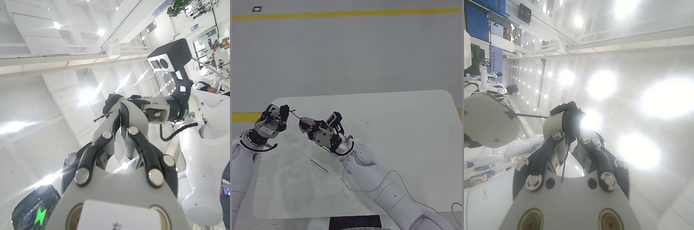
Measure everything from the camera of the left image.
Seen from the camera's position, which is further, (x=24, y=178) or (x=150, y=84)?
(x=150, y=84)

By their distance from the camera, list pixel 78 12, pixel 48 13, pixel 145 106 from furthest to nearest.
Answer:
pixel 78 12, pixel 48 13, pixel 145 106

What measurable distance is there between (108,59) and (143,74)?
10.212 feet

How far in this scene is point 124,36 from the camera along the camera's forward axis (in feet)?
14.30

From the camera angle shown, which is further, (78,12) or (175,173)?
(78,12)

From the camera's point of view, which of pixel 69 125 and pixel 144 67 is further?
pixel 144 67

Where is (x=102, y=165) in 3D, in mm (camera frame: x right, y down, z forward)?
(-10, 40, 83)

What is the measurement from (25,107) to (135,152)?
207.51 inches

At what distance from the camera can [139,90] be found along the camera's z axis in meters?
6.67

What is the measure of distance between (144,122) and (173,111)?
0.12m

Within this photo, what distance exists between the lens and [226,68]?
67.73 inches

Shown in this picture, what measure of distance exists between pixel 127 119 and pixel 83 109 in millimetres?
5486

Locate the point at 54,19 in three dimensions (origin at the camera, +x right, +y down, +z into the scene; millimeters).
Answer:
(-2375, -3778, 3660)

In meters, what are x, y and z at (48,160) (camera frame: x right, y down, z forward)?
(-2.780, 1.912, 4.450)

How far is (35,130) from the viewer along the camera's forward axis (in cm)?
417.6

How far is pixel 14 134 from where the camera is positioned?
3.84m

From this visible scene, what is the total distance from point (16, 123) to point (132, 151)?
5.25 meters

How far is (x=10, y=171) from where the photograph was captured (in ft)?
11.79

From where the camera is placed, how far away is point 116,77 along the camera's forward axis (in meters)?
6.06

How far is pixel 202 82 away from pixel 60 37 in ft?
17.12

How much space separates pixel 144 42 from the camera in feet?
22.40

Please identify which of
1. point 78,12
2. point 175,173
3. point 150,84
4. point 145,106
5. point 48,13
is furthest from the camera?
point 150,84

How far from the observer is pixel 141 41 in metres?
6.82
